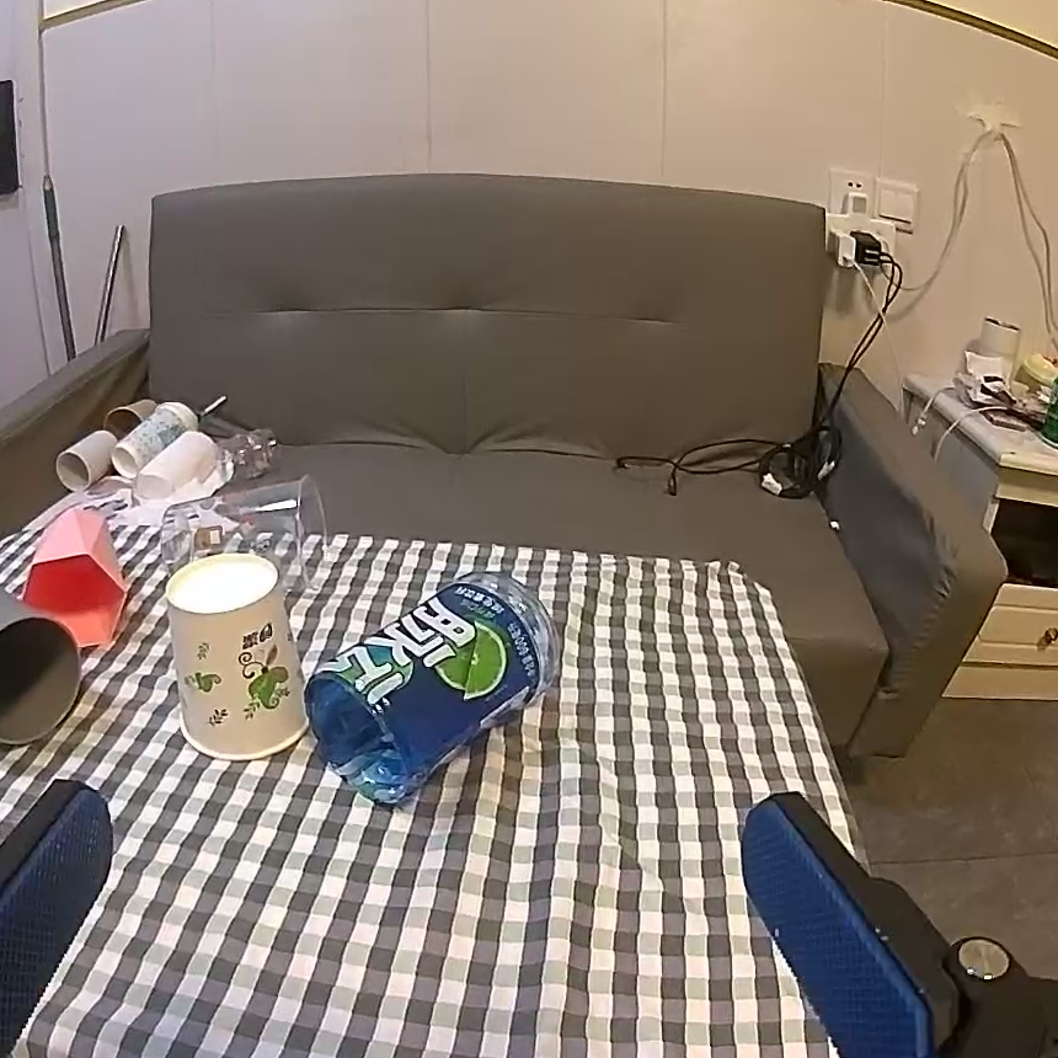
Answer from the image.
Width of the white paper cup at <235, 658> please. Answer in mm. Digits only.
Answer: 58
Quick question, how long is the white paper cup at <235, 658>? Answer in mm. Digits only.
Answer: 100
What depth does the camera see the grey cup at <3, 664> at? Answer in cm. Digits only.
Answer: 38.6
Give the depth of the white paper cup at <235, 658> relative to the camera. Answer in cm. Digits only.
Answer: 33.5
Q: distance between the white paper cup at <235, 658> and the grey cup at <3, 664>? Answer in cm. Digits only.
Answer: 16.7
